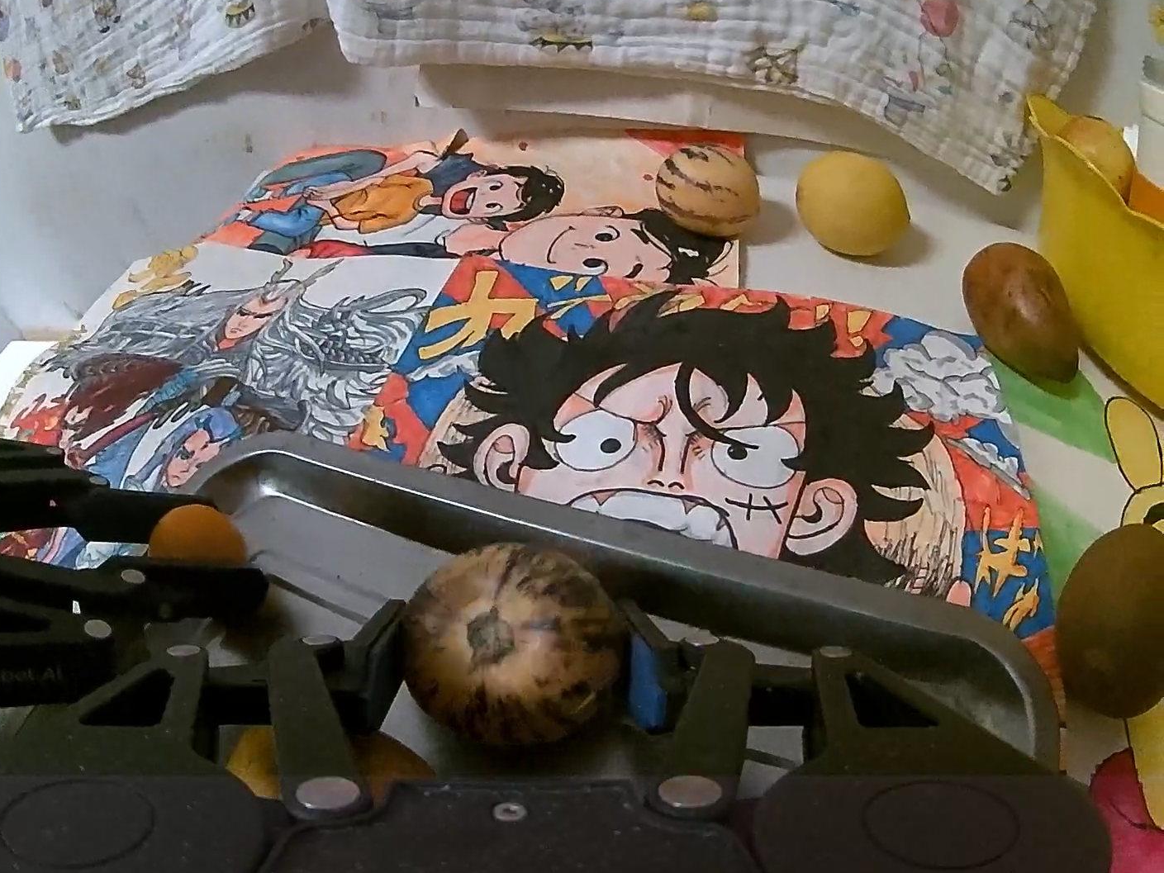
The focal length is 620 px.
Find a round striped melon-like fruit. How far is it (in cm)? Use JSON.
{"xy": [514, 655], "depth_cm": 11.0}
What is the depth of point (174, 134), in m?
0.48
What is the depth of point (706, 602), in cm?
16.6
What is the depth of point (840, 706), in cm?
6.9
